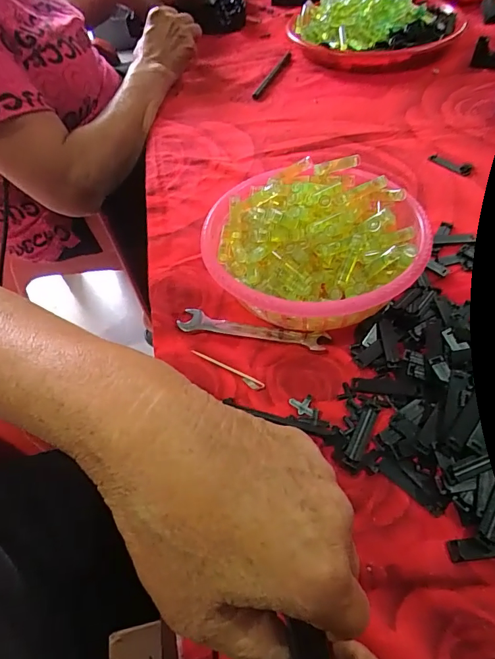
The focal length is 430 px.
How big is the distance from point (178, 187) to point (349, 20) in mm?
435

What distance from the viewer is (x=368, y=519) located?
24.6cm

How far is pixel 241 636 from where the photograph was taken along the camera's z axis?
0.16 metres

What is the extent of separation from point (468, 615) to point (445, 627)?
14mm

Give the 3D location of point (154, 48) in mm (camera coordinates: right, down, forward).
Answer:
(-128, -387, 595)

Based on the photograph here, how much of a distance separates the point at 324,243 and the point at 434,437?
0.16 m

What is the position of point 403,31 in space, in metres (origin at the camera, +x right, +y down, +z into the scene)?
(0.221, -0.422, 0.612)

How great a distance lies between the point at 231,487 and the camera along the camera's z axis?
0.493 feet

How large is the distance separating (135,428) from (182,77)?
632 mm

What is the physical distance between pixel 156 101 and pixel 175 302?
1.165ft

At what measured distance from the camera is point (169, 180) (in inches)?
18.51

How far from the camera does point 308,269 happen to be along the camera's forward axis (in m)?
0.34

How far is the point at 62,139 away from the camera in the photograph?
0.47 meters

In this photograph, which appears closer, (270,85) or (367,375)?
(367,375)

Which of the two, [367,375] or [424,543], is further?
[367,375]

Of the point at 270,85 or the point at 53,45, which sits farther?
the point at 270,85

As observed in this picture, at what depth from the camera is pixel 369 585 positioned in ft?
0.74

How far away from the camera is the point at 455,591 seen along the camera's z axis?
0.22 m

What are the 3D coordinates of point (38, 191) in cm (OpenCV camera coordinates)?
(-23.6, -15.6, 48.9)

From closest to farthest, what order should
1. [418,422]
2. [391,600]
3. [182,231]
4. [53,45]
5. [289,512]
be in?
[289,512] → [391,600] → [418,422] → [182,231] → [53,45]

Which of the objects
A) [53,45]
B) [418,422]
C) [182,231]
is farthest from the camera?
[53,45]

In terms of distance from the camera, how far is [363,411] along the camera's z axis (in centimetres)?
28.7

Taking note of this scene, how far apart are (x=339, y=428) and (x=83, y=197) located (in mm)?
394
